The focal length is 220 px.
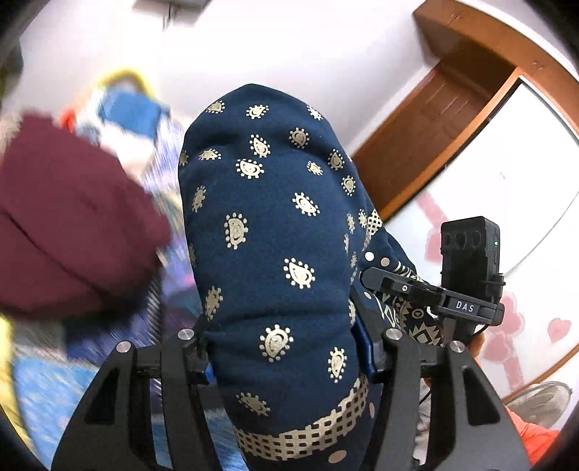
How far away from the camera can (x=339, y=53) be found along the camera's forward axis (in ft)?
3.995

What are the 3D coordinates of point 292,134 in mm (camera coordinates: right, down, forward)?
(1, -49, 101)

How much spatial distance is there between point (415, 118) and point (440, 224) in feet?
4.009

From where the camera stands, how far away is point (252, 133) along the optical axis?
0.098 meters

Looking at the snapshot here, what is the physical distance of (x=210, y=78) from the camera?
3.505ft

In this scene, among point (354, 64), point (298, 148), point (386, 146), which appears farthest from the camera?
point (386, 146)

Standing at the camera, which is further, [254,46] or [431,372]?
[254,46]

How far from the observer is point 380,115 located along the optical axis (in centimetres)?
189.9

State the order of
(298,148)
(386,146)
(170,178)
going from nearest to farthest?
(298,148)
(170,178)
(386,146)

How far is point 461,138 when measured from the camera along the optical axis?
2.953 ft

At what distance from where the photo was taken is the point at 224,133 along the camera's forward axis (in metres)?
0.098

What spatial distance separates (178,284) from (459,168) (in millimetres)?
1393

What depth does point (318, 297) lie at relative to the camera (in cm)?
8.1

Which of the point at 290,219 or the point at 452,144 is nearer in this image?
the point at 290,219

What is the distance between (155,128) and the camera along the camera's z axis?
20.34 inches

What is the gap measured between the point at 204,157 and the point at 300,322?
3.31 inches

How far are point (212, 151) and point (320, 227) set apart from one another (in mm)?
61

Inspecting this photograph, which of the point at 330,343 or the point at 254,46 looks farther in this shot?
the point at 254,46

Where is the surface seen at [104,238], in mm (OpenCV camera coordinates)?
(-192, 3, 175)

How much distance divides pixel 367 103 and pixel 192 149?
2.168 m

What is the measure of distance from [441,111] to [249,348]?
2.264 meters

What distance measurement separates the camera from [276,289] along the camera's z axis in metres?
0.078

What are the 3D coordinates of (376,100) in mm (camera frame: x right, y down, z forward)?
(829, -1286, 1753)
